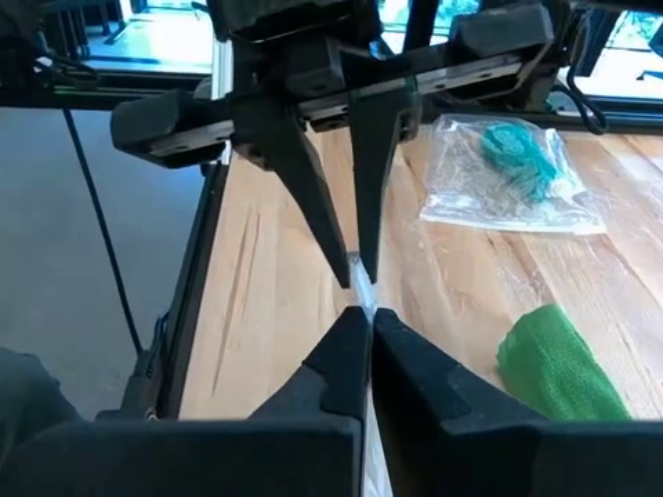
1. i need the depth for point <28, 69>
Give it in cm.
I'd estimate 50 centimeters.
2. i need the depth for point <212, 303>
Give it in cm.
I'd estimate 33 centimeters.
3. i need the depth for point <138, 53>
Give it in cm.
I'd estimate 263 centimeters.
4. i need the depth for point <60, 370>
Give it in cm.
I'd estimate 108 centimeters.
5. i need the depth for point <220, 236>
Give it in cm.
I'd estimate 38 centimeters.
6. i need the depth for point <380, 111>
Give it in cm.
I'd estimate 18 centimeters.
